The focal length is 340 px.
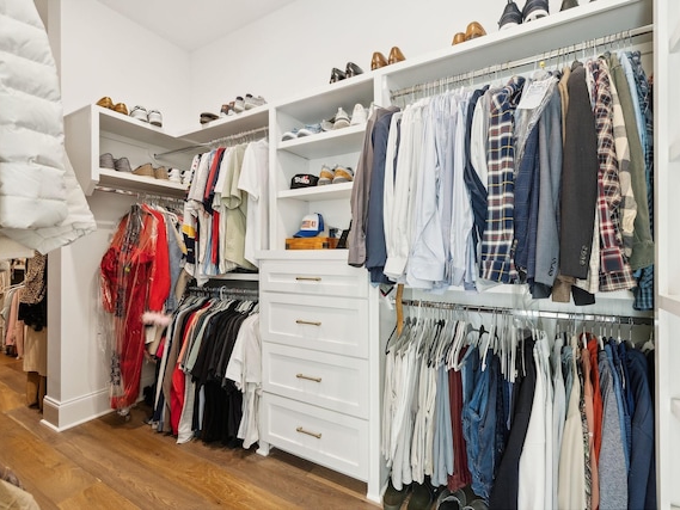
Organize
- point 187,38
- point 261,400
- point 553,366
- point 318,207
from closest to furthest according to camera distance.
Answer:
point 553,366, point 261,400, point 318,207, point 187,38

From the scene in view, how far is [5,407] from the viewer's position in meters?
2.40

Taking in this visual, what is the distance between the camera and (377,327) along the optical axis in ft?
4.89

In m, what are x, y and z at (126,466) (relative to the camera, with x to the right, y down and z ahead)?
(-1.08, 1.07, 1.74)

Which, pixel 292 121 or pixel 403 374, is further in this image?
pixel 292 121

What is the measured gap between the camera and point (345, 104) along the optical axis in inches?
74.7

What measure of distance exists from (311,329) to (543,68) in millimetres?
1435

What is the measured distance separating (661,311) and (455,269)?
54 cm

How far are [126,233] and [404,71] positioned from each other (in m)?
1.98

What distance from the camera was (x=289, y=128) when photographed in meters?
2.02

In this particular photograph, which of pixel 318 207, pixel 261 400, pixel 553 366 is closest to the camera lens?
pixel 553 366

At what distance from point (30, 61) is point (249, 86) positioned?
2078mm

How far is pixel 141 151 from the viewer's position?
8.29 ft

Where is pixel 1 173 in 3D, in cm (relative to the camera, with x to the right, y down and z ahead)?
(-62, -15, 63)

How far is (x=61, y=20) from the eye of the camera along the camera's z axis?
214 centimetres

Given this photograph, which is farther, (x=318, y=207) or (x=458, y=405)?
(x=318, y=207)

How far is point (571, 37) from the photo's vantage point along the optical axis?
1319mm

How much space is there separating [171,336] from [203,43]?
2339 mm

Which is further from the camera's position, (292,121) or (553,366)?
(292,121)

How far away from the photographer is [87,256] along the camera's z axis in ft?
7.34

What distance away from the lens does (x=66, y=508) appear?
4.78 feet

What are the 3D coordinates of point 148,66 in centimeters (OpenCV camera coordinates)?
(-147, -145, 264)

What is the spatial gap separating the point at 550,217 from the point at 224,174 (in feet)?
5.29
